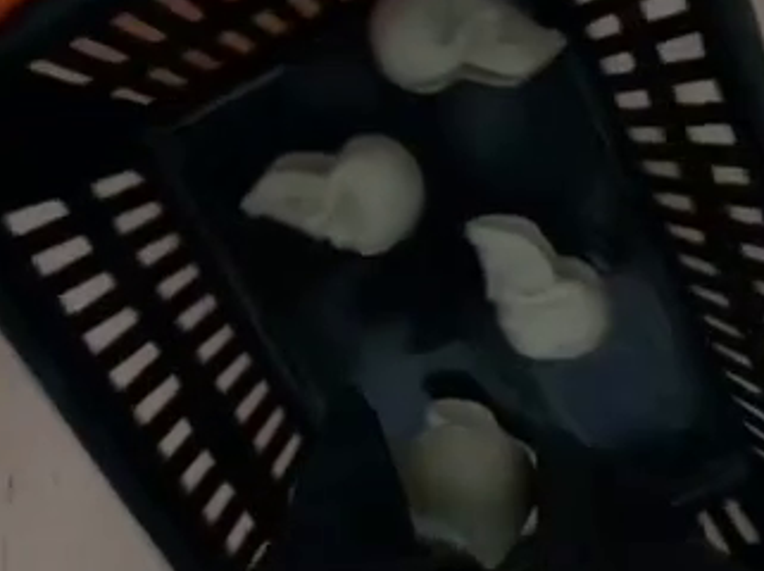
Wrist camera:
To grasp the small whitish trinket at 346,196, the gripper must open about 2.8 cm.
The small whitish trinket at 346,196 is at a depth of 14.0 cm.
